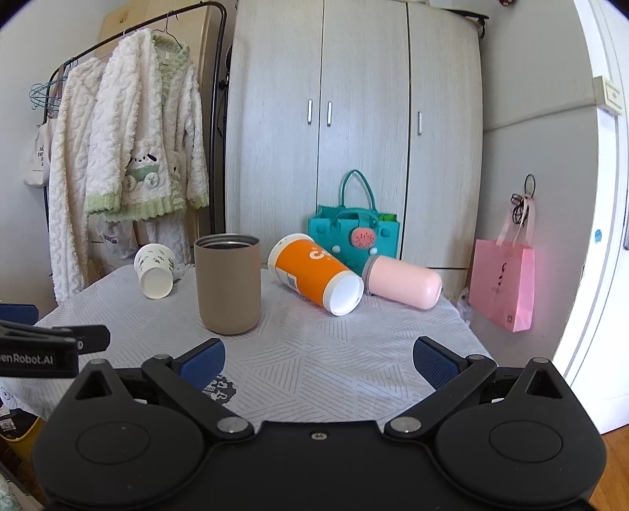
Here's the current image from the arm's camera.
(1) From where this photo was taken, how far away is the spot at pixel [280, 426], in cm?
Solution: Looks like 5.5 cm.
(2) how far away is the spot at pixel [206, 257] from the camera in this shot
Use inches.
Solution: Close to 11.2 in.
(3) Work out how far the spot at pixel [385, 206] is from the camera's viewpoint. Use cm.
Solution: It's 111.0 cm away.
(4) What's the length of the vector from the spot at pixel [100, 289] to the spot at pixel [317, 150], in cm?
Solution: Roughly 88.2 cm in a straight line.
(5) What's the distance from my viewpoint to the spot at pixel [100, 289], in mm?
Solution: Roughly 392 mm.
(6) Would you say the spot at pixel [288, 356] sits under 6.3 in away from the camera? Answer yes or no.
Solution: No
